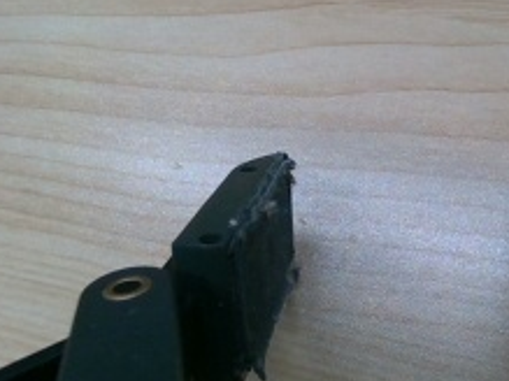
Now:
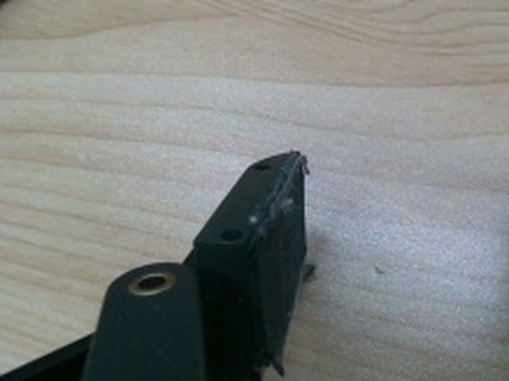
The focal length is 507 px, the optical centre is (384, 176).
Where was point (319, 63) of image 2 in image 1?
out of view
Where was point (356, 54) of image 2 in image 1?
out of view
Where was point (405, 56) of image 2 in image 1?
out of view
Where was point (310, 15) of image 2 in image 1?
out of view
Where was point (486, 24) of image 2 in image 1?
out of view
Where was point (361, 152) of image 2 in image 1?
[174, 70]
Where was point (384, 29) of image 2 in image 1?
out of view
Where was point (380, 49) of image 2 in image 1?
out of view
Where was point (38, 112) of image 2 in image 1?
out of view
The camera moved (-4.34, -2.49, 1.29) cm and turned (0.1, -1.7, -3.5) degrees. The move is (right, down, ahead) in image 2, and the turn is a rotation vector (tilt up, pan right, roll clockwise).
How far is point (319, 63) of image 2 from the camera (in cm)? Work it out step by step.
In image 1: out of view, so can't triangulate
Estimated depth ≈ 13.4 cm
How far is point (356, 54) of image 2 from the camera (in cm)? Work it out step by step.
In image 1: out of view, so can't triangulate
Estimated depth ≈ 13.5 cm
